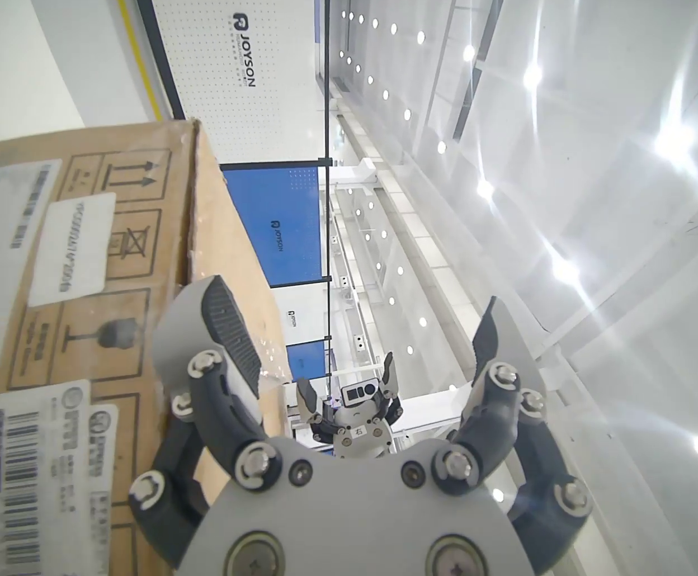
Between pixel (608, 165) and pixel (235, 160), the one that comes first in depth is pixel (235, 160).
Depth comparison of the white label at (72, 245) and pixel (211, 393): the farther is the white label at (72, 245).
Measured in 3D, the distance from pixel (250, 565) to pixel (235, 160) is 8.4 ft.
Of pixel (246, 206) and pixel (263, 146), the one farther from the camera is pixel (246, 206).
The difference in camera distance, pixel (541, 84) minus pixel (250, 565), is 11.6 ft.
